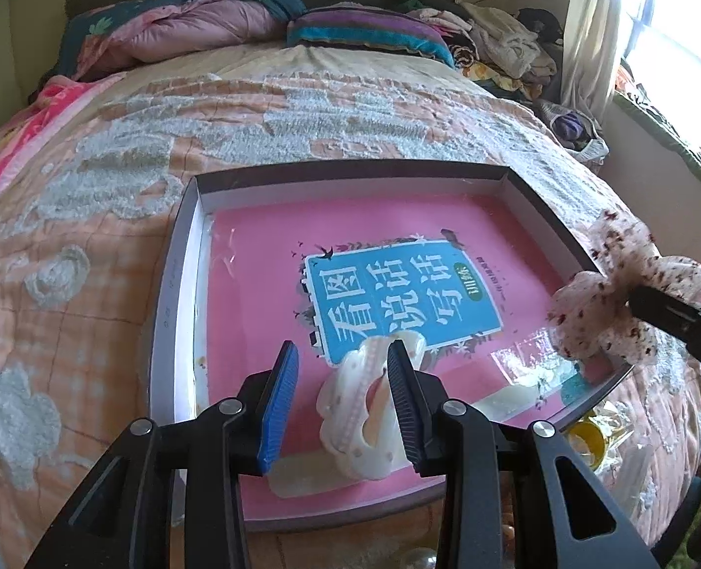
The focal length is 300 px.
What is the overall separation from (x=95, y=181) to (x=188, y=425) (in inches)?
13.16

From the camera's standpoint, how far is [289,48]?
735mm

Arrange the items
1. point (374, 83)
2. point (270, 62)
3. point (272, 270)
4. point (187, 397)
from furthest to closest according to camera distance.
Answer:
1. point (270, 62)
2. point (374, 83)
3. point (272, 270)
4. point (187, 397)

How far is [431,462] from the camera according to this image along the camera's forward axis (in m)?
0.064

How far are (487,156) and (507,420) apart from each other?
13.70 inches

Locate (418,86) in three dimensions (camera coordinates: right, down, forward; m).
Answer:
(0.143, -0.403, 0.515)

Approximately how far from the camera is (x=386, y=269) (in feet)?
0.675

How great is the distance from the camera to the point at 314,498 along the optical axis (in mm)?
117

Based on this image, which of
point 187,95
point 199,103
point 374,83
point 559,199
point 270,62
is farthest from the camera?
point 270,62

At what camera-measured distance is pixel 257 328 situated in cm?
17.1

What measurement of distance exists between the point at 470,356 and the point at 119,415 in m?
0.211

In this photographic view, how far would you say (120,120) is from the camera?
1.119 ft

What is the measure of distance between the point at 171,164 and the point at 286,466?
0.299m

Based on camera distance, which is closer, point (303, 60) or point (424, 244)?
point (424, 244)

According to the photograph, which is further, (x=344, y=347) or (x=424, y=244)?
(x=424, y=244)

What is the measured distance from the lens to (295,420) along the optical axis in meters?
0.141

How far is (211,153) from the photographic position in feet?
0.926

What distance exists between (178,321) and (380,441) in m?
0.119

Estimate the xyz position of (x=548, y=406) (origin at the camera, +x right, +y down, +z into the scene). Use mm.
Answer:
(128, 79, 154)

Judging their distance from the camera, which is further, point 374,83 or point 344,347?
point 374,83

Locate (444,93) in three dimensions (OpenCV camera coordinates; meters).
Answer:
(0.196, -0.391, 0.517)

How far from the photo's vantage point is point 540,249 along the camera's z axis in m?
0.247

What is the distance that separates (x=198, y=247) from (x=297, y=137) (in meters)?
0.197
